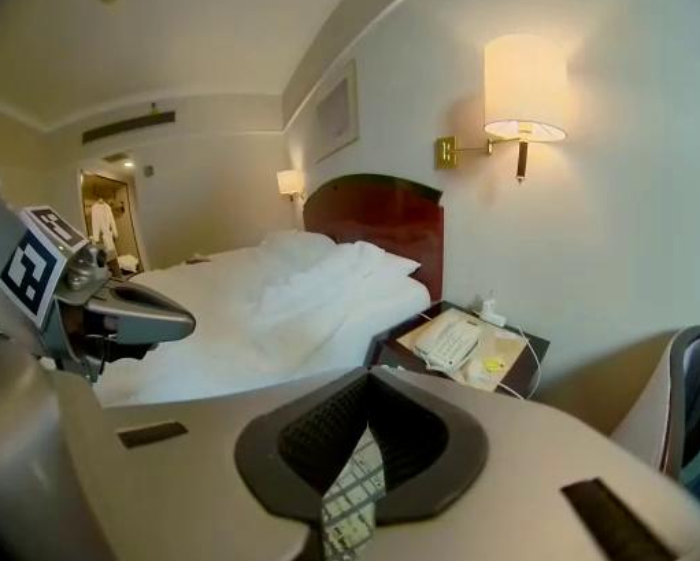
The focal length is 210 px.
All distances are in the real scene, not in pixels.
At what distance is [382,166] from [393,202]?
0.241m

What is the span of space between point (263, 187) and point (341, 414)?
326.3 cm

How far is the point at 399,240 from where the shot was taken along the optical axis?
1.121m

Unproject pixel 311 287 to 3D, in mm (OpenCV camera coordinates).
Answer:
(-153, 28, 823)

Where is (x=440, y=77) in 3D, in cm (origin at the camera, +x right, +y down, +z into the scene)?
(37.3, -86.6, 59.4)

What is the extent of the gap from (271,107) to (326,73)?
1.686m

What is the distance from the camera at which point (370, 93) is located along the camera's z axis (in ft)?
3.179

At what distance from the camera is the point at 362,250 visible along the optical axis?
3.224 feet

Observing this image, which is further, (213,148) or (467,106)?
(213,148)

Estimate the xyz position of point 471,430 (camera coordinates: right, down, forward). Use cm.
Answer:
(3.6, 4.7, 5.0)

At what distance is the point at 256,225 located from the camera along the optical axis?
2.844 metres

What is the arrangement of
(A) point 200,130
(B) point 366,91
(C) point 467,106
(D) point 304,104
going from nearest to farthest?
(C) point 467,106 < (B) point 366,91 < (D) point 304,104 < (A) point 200,130

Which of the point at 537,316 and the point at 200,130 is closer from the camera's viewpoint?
the point at 537,316

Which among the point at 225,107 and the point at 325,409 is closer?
the point at 325,409

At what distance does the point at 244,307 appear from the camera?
0.783 metres

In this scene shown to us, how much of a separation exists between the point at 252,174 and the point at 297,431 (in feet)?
10.792

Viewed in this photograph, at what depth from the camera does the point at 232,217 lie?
2.643 metres

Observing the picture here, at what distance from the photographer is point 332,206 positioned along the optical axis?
175.9 centimetres

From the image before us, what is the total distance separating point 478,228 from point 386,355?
608 millimetres

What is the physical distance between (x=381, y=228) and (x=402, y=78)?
2.795ft

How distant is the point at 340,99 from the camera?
4.057 feet

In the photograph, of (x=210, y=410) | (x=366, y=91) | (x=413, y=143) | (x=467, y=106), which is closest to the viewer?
(x=210, y=410)

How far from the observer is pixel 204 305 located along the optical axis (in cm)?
84.5
